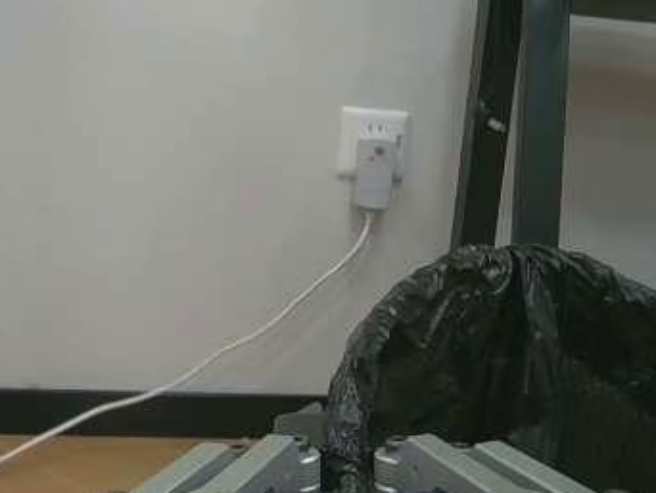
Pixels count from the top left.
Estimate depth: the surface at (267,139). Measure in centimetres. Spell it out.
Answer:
ninety centimetres
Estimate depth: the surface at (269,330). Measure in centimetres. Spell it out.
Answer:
ninety-five centimetres
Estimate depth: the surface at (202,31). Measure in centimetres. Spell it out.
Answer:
eighty-seven centimetres
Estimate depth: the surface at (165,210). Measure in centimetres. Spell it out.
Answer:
ninety centimetres
